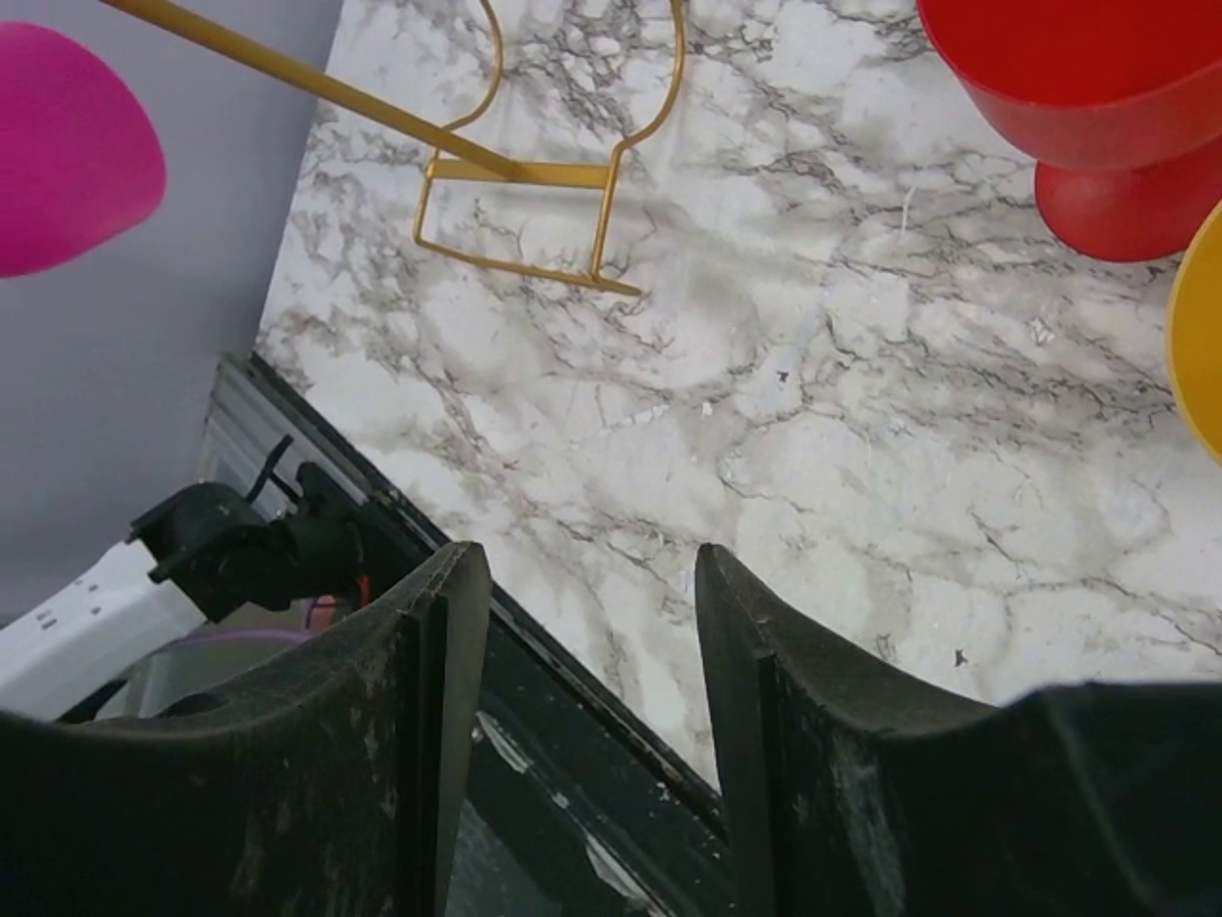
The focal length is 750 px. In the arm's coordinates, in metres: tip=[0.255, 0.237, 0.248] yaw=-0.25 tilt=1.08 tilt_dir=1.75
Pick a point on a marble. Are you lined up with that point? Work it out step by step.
Marble: at (867, 386)
Going straight down, the gripper lands at: (931, 530)
Offset right in the image ~ -0.025 m
Offset up in the image ~ 0.067 m
Image right, in the arm's axes = (cos(yaw), sin(yaw)) = (cos(-0.25), sin(-0.25)) = (0.969, -0.247)
Image up, in the arm's axes = (-sin(yaw), cos(yaw)) = (0.247, 0.969)
Move = offset right * image right + offset up * image up = -0.025 * (0.969, -0.247) + 0.067 * (0.247, 0.969) = (-0.008, 0.071) m
Target = tip + move = (0.255, 0.237) + (-0.008, 0.071) = (0.247, 0.308) m
Distance to move = sqrt((-0.008)**2 + 0.071**2) = 0.071 m
Lined up (within 0.02 m)? 0.071 >= 0.02, so no
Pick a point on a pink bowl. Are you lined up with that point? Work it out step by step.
Pink bowl: at (83, 163)
Going straight down, the gripper lands at: (931, 530)
Offset right in the image ~ -0.205 m
Offset up in the image ~ 0.135 m
Image right, in the arm's axes = (cos(yaw), sin(yaw)) = (cos(-0.25), sin(-0.25)) = (0.969, -0.247)
Image up, in the arm's axes = (-sin(yaw), cos(yaw)) = (0.247, 0.969)
Move = offset right * image right + offset up * image up = -0.205 * (0.969, -0.247) + 0.135 * (0.247, 0.969) = (-0.165, 0.181) m
Target = tip + move = (0.255, 0.237) + (-0.165, 0.181) = (0.090, 0.418) m
Distance to move = sqrt((-0.165)**2 + 0.181**2) = 0.245 m
Lined up (within 0.02 m)? 0.245 >= 0.02, so no
